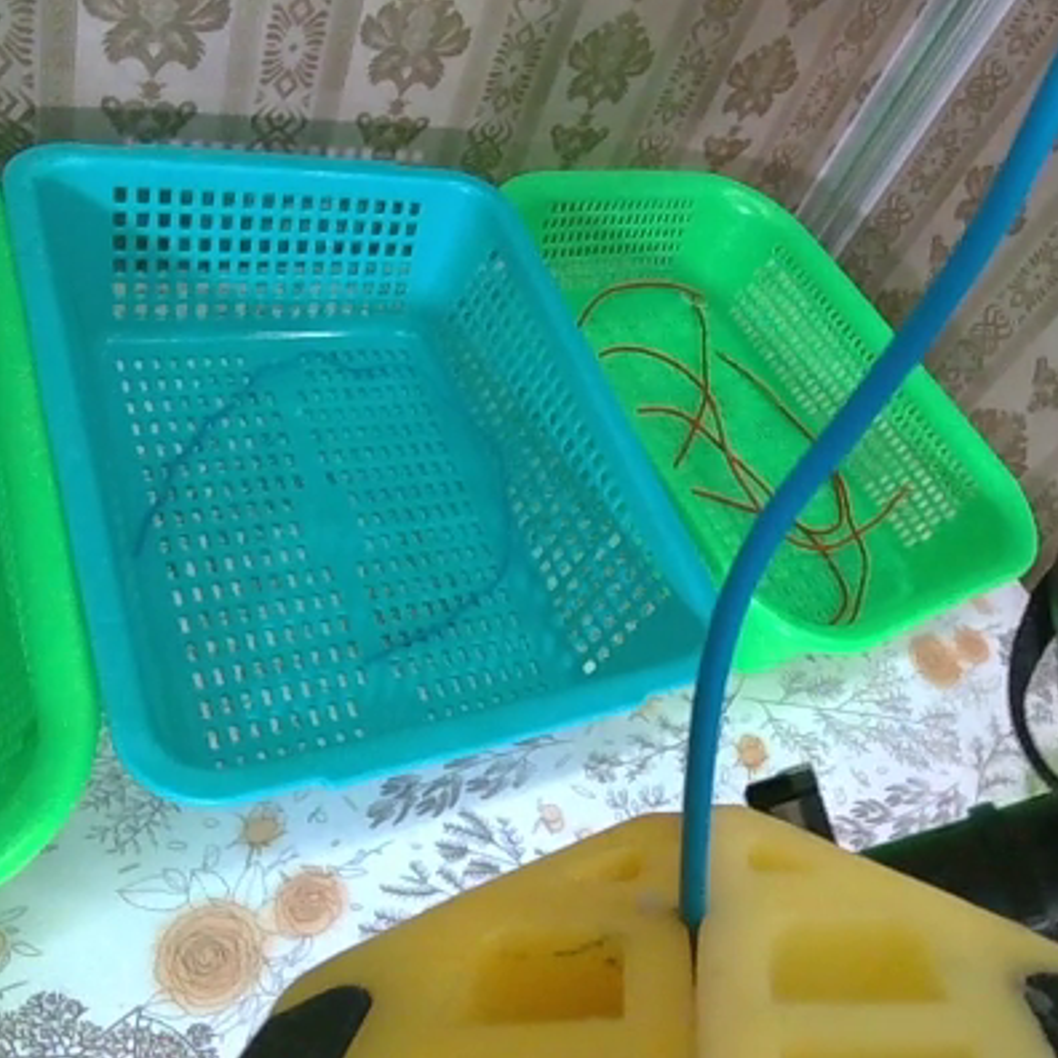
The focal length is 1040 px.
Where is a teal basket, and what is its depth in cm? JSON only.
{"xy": [380, 535], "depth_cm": 56.6}
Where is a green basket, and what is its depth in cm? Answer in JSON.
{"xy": [725, 321], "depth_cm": 82.5}
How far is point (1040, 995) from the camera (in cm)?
6.2
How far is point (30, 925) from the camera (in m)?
0.392
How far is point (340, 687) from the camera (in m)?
0.503
